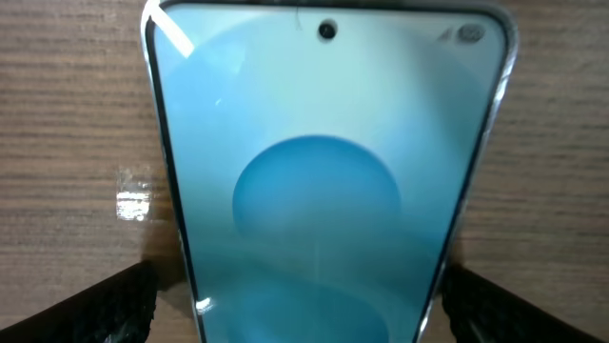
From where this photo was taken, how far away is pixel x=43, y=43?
6.6 cm.
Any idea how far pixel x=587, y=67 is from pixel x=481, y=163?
3.0 cm.
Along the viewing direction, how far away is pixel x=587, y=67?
6.9 cm.
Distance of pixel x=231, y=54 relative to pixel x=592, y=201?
10.2 cm.
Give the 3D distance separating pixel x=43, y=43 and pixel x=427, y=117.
8.5 cm.
